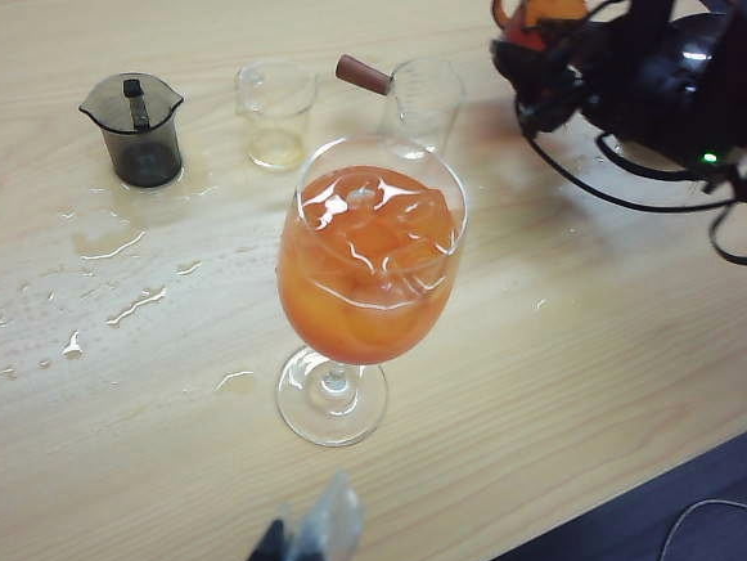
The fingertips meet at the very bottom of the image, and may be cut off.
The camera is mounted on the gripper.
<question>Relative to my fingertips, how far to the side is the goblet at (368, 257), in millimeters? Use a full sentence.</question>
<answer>Centering the tool tip on the goblet at (368, 257) calls for a sideways translation of 16 mm right.</answer>
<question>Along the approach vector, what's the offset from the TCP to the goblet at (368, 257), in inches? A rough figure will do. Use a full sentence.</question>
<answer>In the gripper's forward direction, the gap from the tips to the goblet at (368, 257) measures 5 in.</answer>
